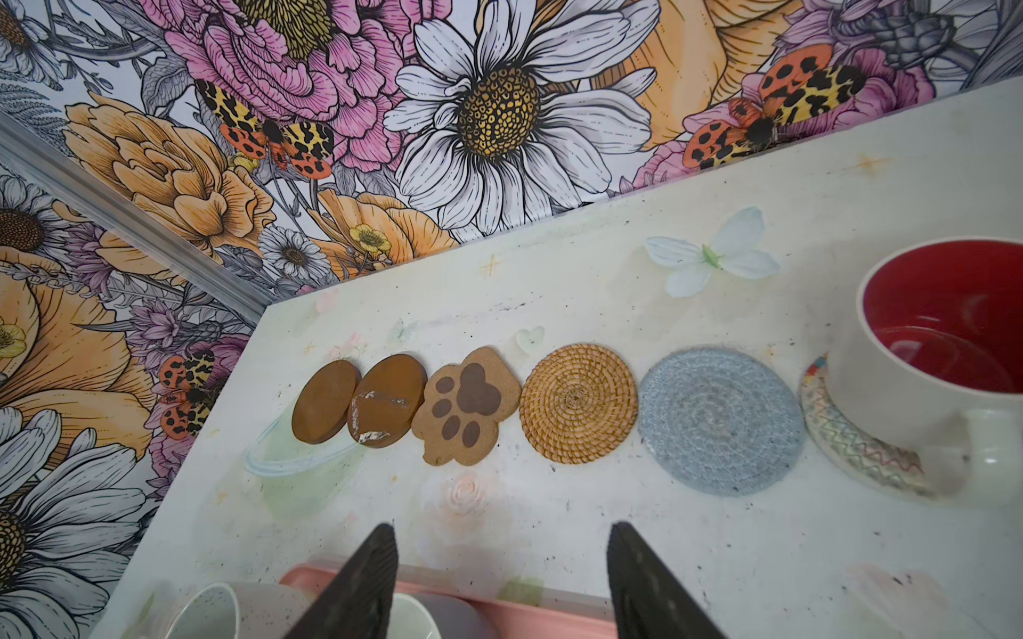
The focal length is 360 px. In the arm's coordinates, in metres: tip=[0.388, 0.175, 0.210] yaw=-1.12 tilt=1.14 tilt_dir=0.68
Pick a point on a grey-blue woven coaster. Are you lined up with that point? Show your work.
Grey-blue woven coaster: at (722, 433)
Going straight down, the gripper lands at: (630, 585)
Gap right in the image ≈ 0.083 m
Gap up in the image ≈ 0.083 m
Image right, in the arm's axes = (cos(yaw), sin(yaw)) = (cos(-1.12), sin(-1.12)) = (0.436, -0.900)
Image up, in the arm's axes = (-sin(yaw), cos(yaw)) = (0.900, 0.436)
Move = gap right * image right + gap up * image up = 0.083 * (0.436, -0.900) + 0.083 * (0.900, 0.436) = (0.111, -0.039) m
Target = tip + move = (0.388, 0.175) + (0.111, -0.039) = (0.499, 0.136) m
Length of the move = sqrt(0.111^2 + (-0.039)^2) = 0.118 m
Lined up (within 0.02 m)? 0.118 >= 0.02, so no
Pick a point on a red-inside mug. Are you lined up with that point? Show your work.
Red-inside mug: at (925, 358)
Going straight down, the gripper lands at: (630, 585)
Gap right in the image ≈ 0.200 m
Gap up in the image ≈ 0.102 m
Image right, in the arm's axes = (cos(yaw), sin(yaw)) = (cos(-1.12), sin(-1.12)) = (0.436, -0.900)
Image up, in the arm's axes = (-sin(yaw), cos(yaw)) = (0.900, 0.436)
Move = gap right * image right + gap up * image up = 0.200 * (0.436, -0.900) + 0.102 * (0.900, 0.436) = (0.179, -0.136) m
Target = tip + move = (0.388, 0.175) + (0.179, -0.136) = (0.567, 0.039) m
Length of the move = sqrt(0.179^2 + (-0.136)^2) = 0.225 m
Lined up (within 0.02 m)? 0.225 >= 0.02, so no
